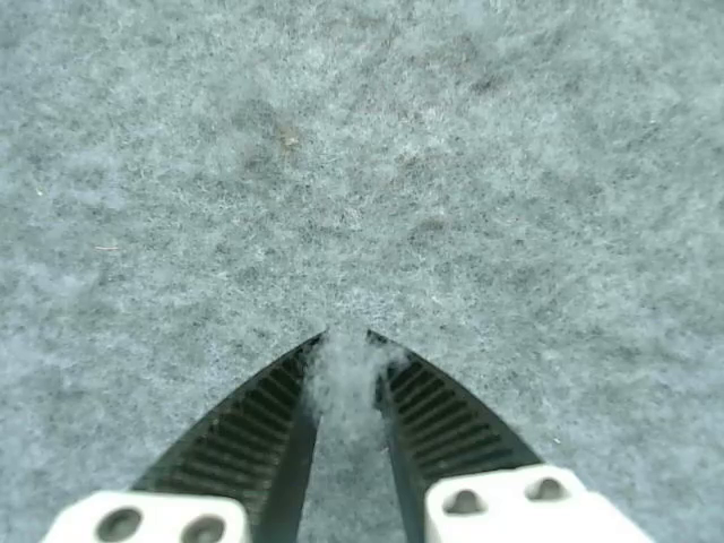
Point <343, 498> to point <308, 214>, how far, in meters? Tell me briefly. That's roughly 0.075 m.
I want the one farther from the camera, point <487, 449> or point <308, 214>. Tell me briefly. Point <308, 214> is farther.
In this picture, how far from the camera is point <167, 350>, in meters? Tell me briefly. Somewhere near 0.137 m.
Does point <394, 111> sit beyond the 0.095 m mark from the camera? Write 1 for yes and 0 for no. 1
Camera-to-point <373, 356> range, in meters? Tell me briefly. I'd estimate 0.123 m.
